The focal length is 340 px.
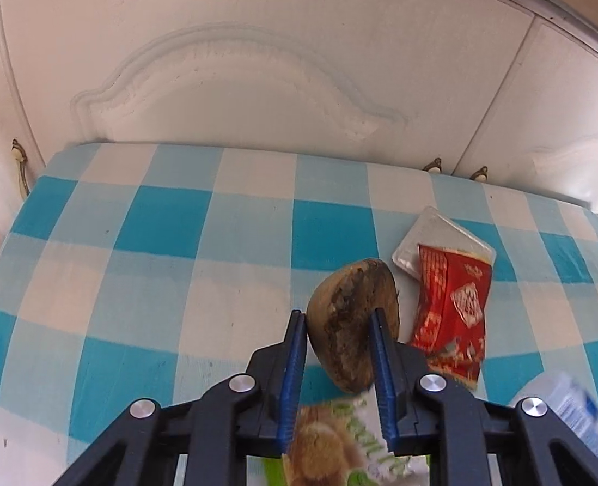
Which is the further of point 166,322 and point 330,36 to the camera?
point 330,36

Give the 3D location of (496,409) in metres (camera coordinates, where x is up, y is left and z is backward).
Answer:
(-0.043, -0.049, -0.066)

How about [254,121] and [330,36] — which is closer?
[330,36]

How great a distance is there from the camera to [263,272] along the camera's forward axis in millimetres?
189

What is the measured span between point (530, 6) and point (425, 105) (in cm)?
11.6

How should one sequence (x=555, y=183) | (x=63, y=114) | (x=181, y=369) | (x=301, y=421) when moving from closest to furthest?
(x=301, y=421) < (x=181, y=369) < (x=63, y=114) < (x=555, y=183)

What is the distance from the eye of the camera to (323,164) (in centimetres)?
25.1

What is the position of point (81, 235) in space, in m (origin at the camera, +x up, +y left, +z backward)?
(0.004, 0.143, -0.185)

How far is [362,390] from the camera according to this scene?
122 millimetres

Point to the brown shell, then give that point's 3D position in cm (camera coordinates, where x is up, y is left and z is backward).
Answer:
(352, 321), at (-2.8, -1.9, -11.6)

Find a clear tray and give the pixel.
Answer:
(429, 237)

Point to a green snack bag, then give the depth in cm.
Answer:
[333, 457], 11.5 cm

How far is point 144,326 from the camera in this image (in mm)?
159

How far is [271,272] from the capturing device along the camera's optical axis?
0.622ft

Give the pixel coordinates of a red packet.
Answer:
(452, 309)

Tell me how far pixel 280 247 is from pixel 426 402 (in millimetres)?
141

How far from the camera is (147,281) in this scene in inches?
6.89

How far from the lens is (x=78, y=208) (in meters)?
0.197

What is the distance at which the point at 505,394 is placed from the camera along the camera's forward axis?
15.4 centimetres

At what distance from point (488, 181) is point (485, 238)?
0.089 meters

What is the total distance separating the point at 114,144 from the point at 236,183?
0.388 ft
